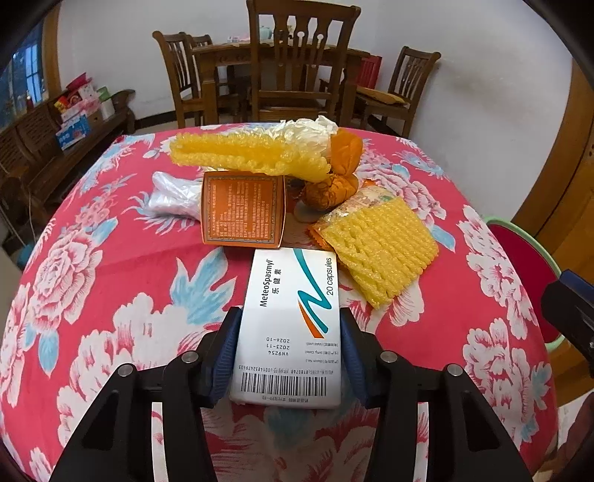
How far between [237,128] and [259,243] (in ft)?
0.906

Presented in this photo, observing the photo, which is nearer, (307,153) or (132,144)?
(307,153)

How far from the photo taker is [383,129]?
1.734m

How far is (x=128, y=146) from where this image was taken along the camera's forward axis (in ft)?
0.955

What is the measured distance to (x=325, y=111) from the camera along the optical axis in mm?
888

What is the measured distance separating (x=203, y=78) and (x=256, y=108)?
34.2 centimetres

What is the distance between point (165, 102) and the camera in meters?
1.775

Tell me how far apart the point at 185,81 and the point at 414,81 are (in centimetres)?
153.0

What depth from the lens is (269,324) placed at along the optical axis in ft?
0.354

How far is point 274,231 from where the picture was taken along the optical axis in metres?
0.134

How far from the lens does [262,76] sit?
772 mm

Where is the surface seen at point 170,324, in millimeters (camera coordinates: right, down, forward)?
(-75, 44, 122)

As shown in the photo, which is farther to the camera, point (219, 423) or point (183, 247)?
point (183, 247)

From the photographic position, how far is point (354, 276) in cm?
12.8

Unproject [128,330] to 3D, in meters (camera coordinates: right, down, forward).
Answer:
(-0.106, 0.050, 0.114)

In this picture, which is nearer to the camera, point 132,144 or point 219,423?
point 219,423

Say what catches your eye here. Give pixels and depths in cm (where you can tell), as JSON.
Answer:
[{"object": "clear plastic bag", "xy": [172, 192]}, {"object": "long yellow foam sleeve", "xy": [244, 151], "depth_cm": 10.9}, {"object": "orange carton", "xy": [243, 208], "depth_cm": 12.8}, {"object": "yellow foam net", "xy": [382, 248]}, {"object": "floral red tablecloth", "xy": [130, 260], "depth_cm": 14.9}, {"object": "white medicine box", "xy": [289, 319], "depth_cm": 11.0}]

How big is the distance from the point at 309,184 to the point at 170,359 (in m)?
0.146
